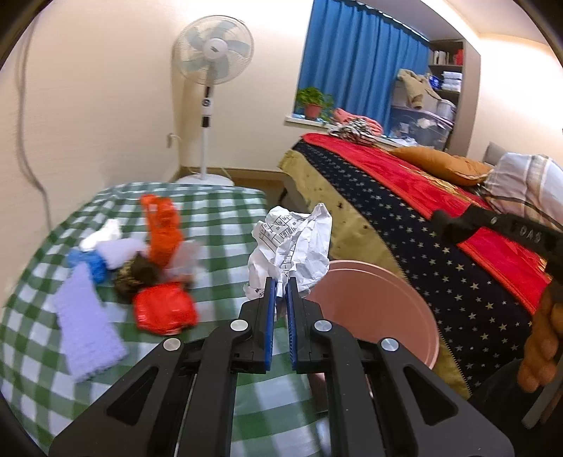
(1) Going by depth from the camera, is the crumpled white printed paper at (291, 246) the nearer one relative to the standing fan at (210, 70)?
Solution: yes
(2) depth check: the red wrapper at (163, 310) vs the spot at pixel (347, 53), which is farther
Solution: the spot at pixel (347, 53)
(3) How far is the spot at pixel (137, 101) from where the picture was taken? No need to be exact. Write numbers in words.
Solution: fifty-seven centimetres
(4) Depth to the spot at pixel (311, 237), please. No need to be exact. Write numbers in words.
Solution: fifteen centimetres
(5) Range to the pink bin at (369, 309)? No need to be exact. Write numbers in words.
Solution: thirty-nine centimetres
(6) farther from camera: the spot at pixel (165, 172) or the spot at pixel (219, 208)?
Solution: the spot at pixel (165, 172)
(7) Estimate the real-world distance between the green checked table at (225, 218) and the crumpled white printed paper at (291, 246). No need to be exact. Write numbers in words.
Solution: thirty-one centimetres
